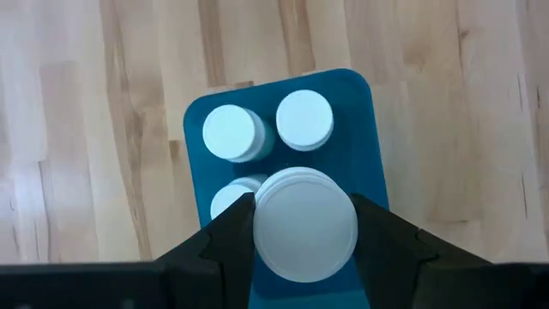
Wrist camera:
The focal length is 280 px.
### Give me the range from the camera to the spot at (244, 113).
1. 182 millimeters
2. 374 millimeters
1. 182 millimeters

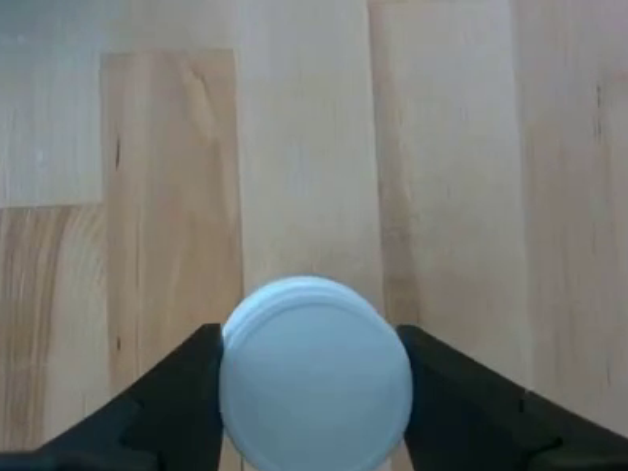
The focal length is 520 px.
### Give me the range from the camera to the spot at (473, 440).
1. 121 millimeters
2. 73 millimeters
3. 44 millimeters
2. 73 millimeters

